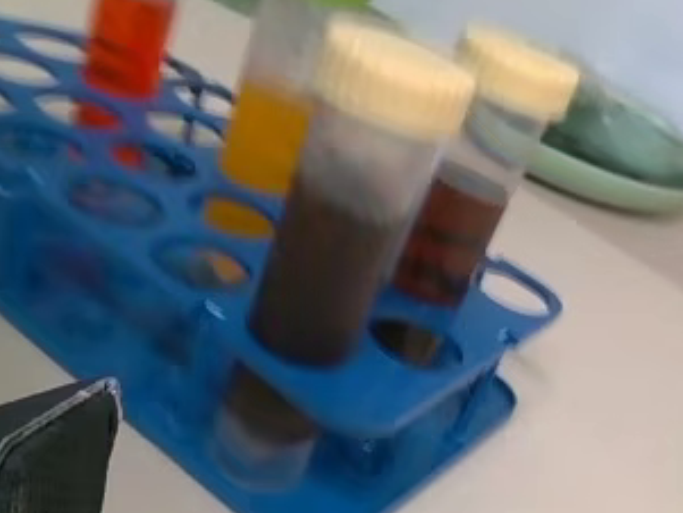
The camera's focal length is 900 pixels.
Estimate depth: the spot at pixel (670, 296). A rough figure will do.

48 cm

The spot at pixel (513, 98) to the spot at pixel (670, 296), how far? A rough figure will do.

29 cm

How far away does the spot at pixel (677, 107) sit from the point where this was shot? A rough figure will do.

69 cm

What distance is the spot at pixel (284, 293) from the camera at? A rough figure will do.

21 cm

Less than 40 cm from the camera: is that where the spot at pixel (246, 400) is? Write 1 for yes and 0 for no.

1

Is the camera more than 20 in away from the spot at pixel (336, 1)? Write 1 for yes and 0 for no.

0

